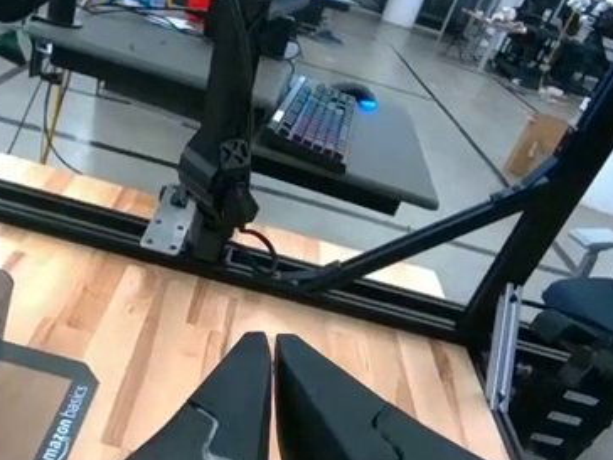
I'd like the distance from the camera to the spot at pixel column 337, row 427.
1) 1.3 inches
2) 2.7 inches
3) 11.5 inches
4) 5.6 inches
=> 2
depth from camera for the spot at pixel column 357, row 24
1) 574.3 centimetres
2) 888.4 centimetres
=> 1
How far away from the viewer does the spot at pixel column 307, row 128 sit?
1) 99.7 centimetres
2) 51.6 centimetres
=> 1
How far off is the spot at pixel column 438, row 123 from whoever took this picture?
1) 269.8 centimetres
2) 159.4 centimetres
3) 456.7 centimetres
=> 3
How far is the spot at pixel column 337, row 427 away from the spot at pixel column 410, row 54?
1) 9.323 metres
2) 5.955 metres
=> 2
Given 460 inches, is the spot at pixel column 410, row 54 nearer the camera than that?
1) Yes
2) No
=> 1
